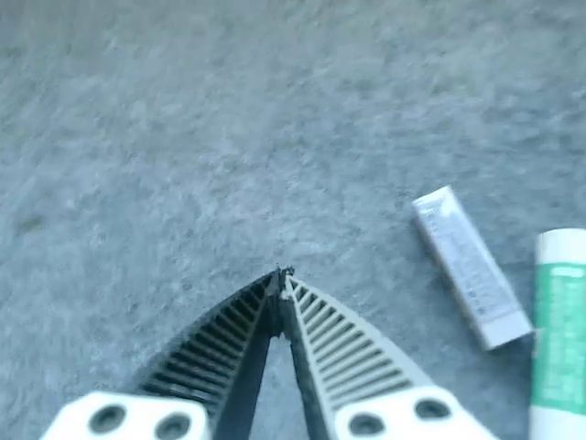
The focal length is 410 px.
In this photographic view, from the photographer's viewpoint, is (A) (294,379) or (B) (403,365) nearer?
(B) (403,365)

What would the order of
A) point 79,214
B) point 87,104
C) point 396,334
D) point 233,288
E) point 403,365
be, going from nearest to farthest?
point 403,365 < point 396,334 < point 233,288 < point 79,214 < point 87,104

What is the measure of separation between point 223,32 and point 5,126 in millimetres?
146

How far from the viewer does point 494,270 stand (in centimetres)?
14.9

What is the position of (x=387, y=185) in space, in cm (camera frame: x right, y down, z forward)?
(4.1, -1.6, 18.2)

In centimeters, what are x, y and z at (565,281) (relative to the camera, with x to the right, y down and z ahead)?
(9.4, 2.1, 14.4)

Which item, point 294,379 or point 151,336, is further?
point 151,336

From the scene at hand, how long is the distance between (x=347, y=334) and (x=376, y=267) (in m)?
0.075

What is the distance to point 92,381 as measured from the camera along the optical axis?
180mm

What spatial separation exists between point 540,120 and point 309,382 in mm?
154

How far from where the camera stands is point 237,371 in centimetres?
9.0

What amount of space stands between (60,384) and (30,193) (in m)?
0.107

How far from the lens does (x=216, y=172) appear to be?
8.10 inches

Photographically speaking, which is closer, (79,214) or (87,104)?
(79,214)

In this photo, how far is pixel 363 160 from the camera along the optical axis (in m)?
0.189

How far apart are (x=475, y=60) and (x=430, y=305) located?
0.389 feet

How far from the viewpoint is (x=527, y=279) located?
0.155m

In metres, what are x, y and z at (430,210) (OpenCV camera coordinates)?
(0.055, -0.004, 0.166)

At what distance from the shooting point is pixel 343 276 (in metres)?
0.171

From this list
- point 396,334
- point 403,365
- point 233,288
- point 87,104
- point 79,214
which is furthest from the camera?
point 87,104

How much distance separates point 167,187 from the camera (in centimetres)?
20.9

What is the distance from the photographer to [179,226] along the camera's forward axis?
0.199 meters

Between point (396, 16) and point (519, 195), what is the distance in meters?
0.115
